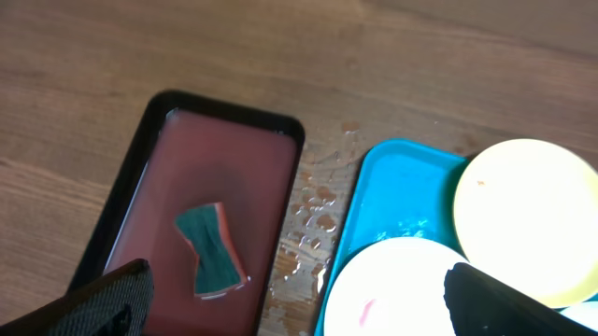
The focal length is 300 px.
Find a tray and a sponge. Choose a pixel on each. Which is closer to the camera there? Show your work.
Tray: pixel (402, 203), depth ≈ 36.6 cm
Sponge: pixel (200, 222), depth ≈ 32.0 cm
Compare the depths: 32.0 < 36.6
Answer: sponge
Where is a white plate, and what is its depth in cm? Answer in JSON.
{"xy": [387, 293], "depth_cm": 33.1}
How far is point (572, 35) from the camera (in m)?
0.450
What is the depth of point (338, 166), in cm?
38.0
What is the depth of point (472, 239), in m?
0.348
